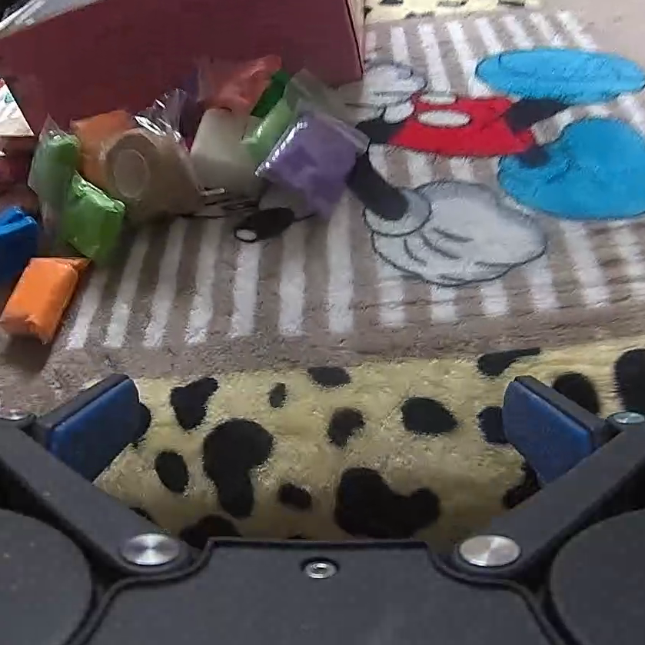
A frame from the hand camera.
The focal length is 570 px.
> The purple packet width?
4.3 cm
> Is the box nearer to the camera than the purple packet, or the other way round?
the purple packet
